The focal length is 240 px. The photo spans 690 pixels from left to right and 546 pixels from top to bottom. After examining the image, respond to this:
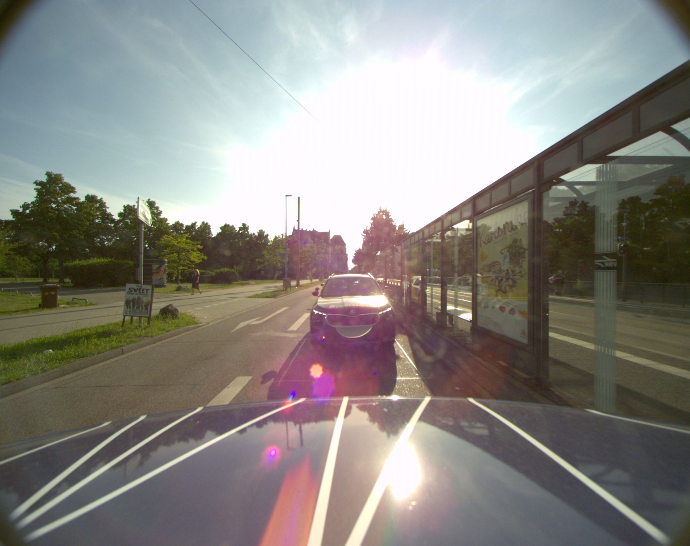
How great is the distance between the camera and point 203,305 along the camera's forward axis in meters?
12.2

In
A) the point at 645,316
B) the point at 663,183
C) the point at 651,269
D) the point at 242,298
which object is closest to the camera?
the point at 663,183

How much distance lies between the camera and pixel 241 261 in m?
52.0

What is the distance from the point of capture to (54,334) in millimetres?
6311

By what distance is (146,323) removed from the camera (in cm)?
647

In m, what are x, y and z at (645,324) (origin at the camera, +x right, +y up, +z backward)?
(10.44, -1.70, -8.46)

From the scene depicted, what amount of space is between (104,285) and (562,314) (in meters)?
34.7

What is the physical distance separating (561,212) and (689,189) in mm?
1554

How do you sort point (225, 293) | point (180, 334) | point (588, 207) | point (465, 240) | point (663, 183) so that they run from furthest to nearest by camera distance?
point (225, 293)
point (465, 240)
point (180, 334)
point (588, 207)
point (663, 183)

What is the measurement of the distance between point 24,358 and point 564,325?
13960mm

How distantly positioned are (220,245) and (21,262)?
29955 millimetres

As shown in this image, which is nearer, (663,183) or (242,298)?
(663,183)

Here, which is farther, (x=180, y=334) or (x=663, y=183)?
(x=180, y=334)

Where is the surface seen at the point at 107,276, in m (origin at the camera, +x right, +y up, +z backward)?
(-22.13, -0.03, -22.43)

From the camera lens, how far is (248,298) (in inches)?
616

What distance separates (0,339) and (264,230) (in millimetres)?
58630

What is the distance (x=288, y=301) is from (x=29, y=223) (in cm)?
4027

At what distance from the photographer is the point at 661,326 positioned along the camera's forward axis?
818 cm

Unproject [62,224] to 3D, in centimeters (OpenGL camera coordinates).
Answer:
(-3728, 676, -3181)

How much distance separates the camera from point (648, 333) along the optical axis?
707 cm

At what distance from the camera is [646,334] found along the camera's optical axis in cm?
697

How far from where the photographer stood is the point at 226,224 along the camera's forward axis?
53307 mm
